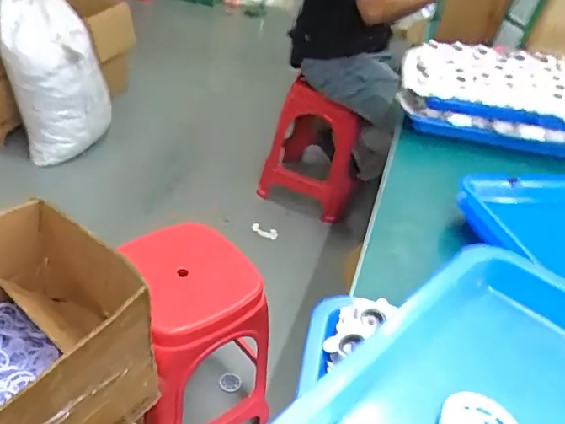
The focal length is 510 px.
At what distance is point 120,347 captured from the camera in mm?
665

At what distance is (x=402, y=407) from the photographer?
0.35 m

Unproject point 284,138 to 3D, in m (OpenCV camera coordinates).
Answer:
(-0.003, -0.276, 1.998)

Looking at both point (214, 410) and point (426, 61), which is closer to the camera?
point (426, 61)

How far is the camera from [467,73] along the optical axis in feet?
3.25

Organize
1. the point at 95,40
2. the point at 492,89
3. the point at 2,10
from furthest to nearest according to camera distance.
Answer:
the point at 95,40
the point at 2,10
the point at 492,89

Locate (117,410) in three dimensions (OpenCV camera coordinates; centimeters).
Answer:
(-25.2, 30.3, 73.0)

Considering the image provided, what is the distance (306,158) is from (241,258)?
3.542 ft

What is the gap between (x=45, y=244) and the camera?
2.750ft

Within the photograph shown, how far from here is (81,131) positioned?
6.084ft

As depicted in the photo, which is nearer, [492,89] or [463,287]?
[463,287]

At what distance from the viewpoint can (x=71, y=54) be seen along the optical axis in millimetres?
1688

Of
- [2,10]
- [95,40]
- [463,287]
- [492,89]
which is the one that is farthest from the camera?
[95,40]

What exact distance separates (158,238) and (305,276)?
902 millimetres

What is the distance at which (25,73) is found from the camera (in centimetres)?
170.5

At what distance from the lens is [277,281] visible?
183.2 centimetres

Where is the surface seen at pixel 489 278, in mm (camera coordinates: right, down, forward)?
(177, 59, 467)

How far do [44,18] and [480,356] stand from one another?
1.73 meters

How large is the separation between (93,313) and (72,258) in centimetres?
15.6

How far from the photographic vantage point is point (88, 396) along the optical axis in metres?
0.65

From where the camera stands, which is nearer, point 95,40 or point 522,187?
point 522,187

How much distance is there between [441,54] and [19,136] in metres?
1.48

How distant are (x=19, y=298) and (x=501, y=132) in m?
0.84
